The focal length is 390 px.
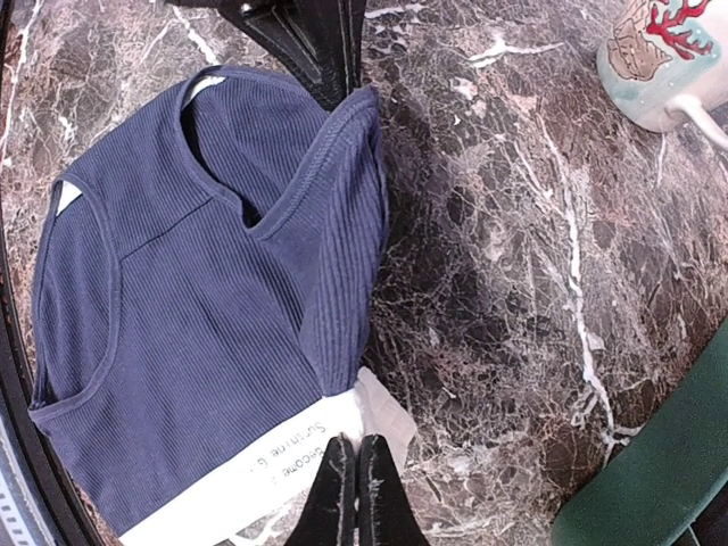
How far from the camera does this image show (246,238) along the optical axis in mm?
191

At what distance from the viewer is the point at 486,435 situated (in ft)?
0.586

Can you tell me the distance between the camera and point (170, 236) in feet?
0.635

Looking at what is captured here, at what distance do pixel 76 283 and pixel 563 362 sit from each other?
28.0cm

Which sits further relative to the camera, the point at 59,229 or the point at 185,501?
the point at 59,229

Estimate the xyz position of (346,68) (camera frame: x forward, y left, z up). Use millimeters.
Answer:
(151, 3, 87)

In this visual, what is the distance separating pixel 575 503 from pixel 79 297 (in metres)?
0.306

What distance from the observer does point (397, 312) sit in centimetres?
18.7

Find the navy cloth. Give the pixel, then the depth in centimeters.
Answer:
(205, 296), 18.9 centimeters

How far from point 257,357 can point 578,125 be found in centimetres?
21.7

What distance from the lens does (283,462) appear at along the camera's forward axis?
0.577ft

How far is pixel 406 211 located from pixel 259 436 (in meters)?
0.134

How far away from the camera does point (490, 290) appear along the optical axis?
0.606 ft

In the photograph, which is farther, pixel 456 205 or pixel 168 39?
pixel 168 39

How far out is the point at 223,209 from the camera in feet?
0.634

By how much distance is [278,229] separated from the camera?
18.5 centimetres

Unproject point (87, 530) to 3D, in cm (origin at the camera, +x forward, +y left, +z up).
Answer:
(18.8, 18.8, -18.2)
